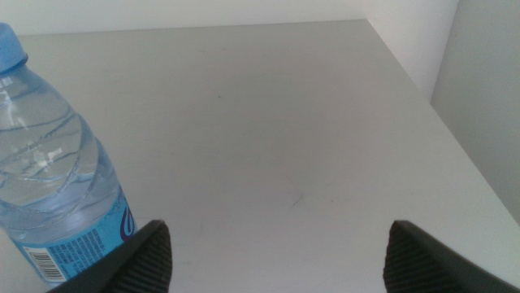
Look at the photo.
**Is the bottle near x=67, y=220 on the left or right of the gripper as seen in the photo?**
Left.

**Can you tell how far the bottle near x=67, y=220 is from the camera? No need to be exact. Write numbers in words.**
Nineteen centimetres.

